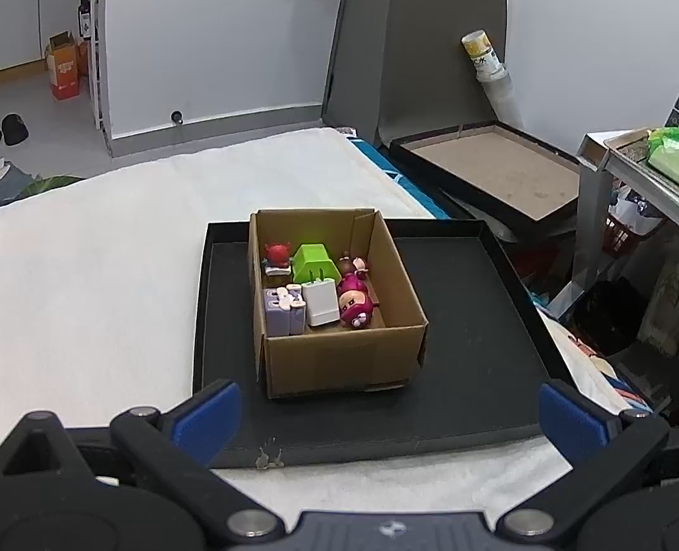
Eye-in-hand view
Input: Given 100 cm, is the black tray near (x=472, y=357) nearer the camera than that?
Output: Yes
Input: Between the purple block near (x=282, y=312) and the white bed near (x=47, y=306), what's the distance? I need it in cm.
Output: Roughly 31.6 cm
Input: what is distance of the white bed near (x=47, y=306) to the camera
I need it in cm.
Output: Roughly 52.2 cm
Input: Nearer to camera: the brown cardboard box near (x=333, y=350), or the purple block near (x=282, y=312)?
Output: The brown cardboard box
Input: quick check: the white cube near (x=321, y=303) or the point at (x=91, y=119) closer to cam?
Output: The white cube near (x=321, y=303)
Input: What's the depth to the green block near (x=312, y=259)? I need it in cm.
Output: Roughly 55.7 cm
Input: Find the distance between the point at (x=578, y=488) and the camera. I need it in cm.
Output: Roughly 6.2 cm
